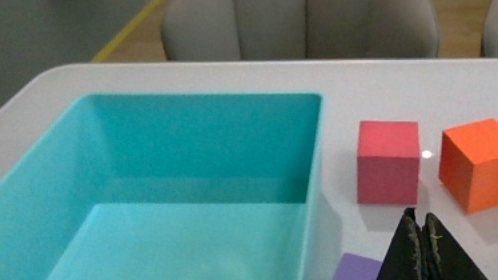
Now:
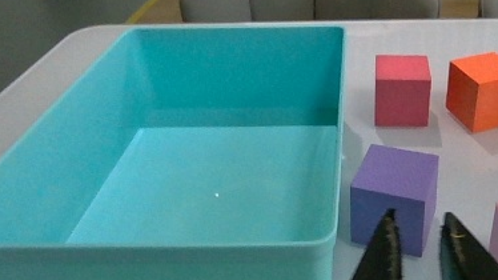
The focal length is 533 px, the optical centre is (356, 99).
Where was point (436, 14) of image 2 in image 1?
[434, 48]
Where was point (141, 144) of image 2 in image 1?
[95, 226]
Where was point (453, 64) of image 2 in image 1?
[446, 135]
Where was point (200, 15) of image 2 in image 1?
[182, 48]
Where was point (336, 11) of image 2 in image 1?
[329, 41]
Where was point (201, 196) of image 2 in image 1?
out of view
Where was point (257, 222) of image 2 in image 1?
out of view
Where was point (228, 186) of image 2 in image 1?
out of view
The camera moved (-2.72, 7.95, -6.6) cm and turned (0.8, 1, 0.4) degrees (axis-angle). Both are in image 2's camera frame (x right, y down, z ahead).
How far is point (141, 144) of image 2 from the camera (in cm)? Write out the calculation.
Same point in image 1: (95, 226)
Lens distortion: small
Without the rotation = (95, 226) rotated by (-0.8, -1, -0.4) degrees = (83, 237)
Parallax in y = 237 - 144 = 93 px
Pixels from centre = 237 - 99 = 138 px
Depth = (focal length * move down - pixels from centre * move ahead) / parallax = (533 * 7.95 - 138 * (-6.6)) / 93 = (4237.35 - (-910.8)) / 93 = 5148.15 / 93 = 55.4 cm
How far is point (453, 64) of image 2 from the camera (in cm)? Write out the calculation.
Same point in image 1: (446, 135)
Lens distortion: small
Without the rotation = (446, 135) rotated by (-0.8, -1, -0.4) degrees = (437, 142)
Parallax in y = 142 - 64 = 78 px
Pixels from centre = 142 - 99 = 43 px
Depth = (focal length * move down - pixels from centre * move ahead) / parallax = (533 * 7.95 - 43 * (-6.6)) / 78 = (4237.35 - (-283.8)) / 78 = 4521.15 / 78 = 58.0 cm
